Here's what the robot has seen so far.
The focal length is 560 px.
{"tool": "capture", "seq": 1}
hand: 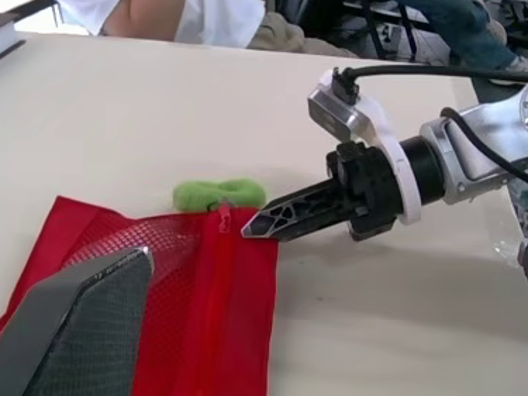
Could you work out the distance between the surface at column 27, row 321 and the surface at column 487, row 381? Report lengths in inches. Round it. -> 12 in
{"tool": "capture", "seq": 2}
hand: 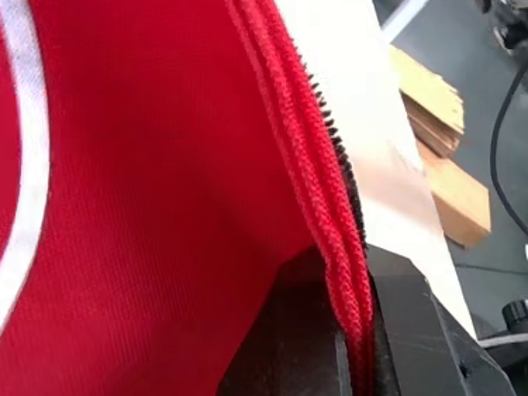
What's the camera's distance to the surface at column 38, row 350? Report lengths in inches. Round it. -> 4 in
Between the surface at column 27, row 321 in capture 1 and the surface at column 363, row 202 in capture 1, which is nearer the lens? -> The surface at column 27, row 321 in capture 1
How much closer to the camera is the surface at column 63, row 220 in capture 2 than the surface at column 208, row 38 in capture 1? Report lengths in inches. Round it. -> 39 in
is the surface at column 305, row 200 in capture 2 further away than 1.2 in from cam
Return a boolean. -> True
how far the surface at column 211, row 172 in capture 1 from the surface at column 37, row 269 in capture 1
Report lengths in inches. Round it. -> 6 in
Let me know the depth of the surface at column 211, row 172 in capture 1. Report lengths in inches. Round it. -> 19 in
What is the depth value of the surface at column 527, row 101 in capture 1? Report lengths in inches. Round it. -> 14 in
